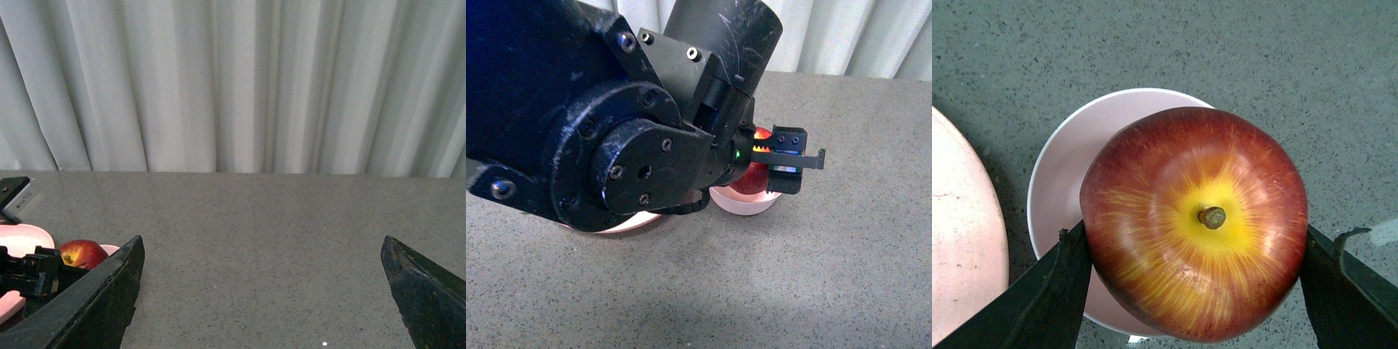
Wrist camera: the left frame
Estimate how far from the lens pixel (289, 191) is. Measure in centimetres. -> 65 centimetres
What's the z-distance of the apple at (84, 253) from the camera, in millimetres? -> 372 millimetres
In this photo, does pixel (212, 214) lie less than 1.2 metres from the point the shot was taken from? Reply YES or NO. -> YES
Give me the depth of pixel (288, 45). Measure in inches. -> 24 inches
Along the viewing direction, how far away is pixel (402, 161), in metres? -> 0.71 metres
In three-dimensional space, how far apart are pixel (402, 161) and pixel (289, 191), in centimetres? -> 31 centimetres
